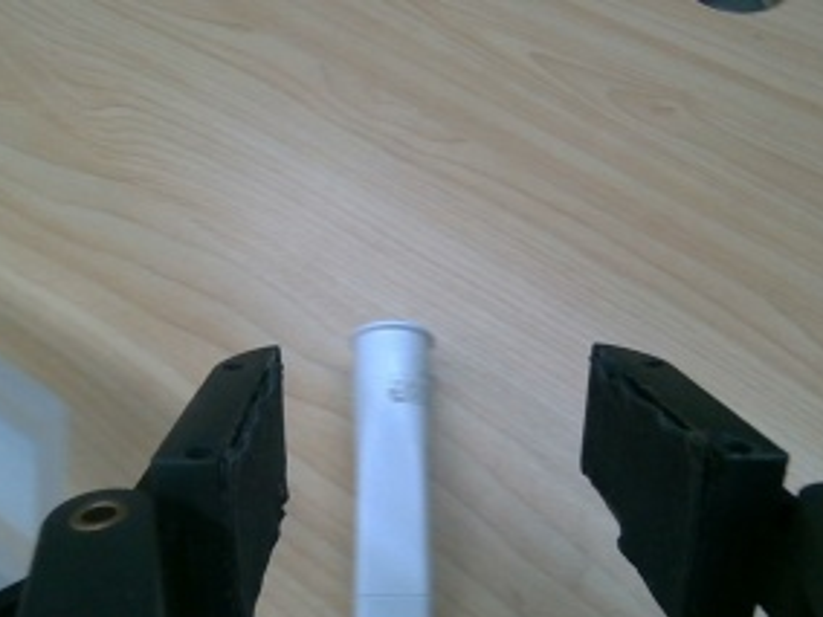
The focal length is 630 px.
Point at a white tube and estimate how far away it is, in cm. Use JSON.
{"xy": [392, 502], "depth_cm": 16.6}
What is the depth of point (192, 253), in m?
0.23
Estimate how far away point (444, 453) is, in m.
0.19
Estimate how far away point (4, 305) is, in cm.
22.5
